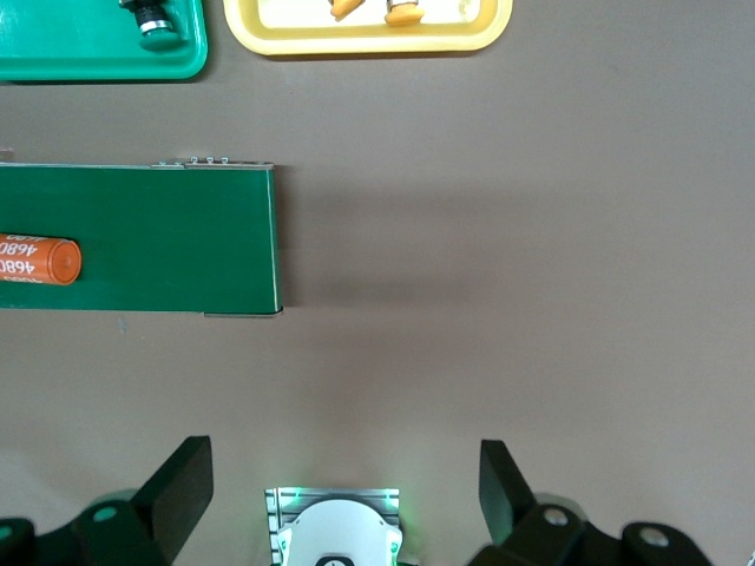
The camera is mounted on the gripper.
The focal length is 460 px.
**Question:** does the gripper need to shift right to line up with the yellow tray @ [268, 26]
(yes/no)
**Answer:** no

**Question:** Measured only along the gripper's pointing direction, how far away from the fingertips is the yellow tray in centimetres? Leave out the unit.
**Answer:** 31.3

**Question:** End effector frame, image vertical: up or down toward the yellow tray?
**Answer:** up

